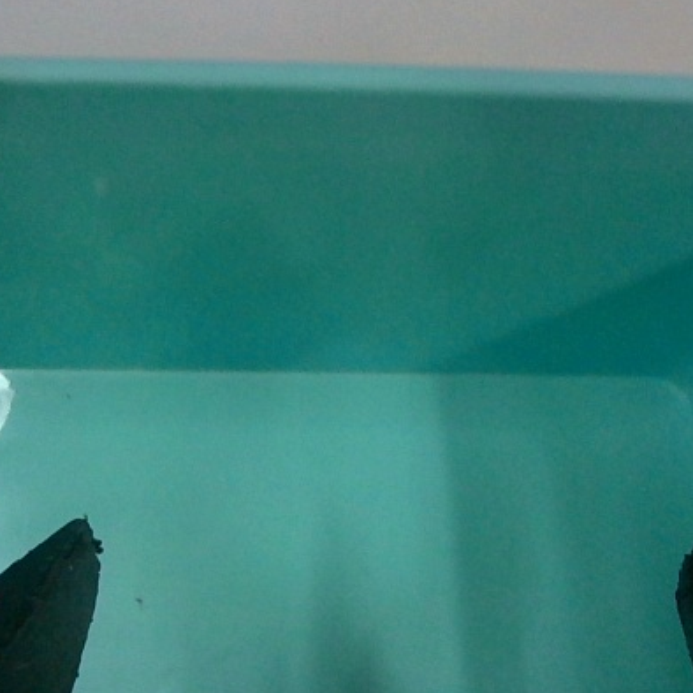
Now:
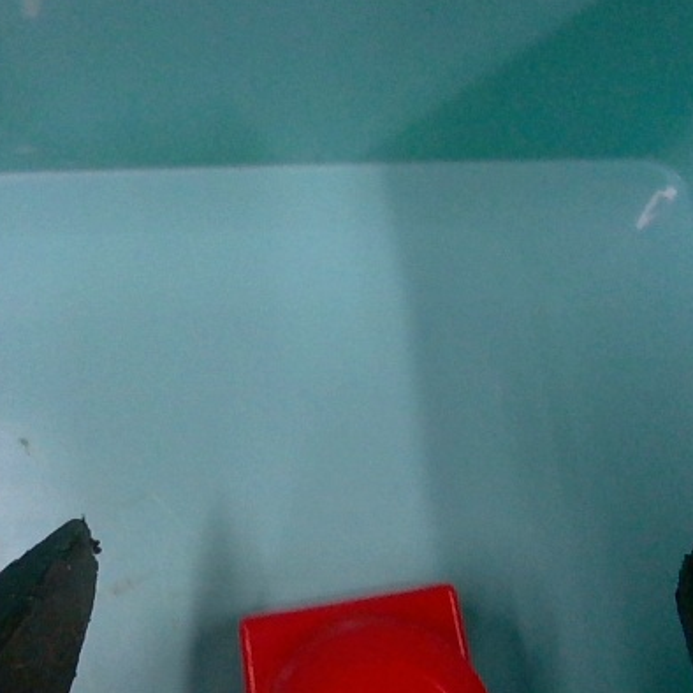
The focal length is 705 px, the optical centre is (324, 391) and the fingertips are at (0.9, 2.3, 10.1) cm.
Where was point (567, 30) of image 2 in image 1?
[595, 302]
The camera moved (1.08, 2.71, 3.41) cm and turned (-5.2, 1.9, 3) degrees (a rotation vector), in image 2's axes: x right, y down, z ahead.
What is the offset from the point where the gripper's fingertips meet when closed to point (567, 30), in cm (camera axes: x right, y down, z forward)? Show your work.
In image 1: (595, 302)
Lens distortion: small
Without the rotation = (595, 302) rotated by (5.2, -1.9, -3) degrees = (566, 224)
Disparity in y = 224 - 30 = 194 px
Pixels from centre = 224 - 391 = -167 px
Depth = (focal length × move down - pixels from centre × move ahead) / disparity = (705 × 2.71 - (-167) × 3.41) / 194 = (1910.55 - (-569.47)) / 194 = 2480.02 / 194 = 12.8 cm
Right of the camera ≈ 4.5 cm
Down from the camera ≈ -6.7 cm
From the fingertips = (right, down, depth) - fingertips = (4.5, -6.7, 12.8) - (0.9, 2.3, 10.1) = (3.6, -9.0, 2.7) cm
Between the fingers? no
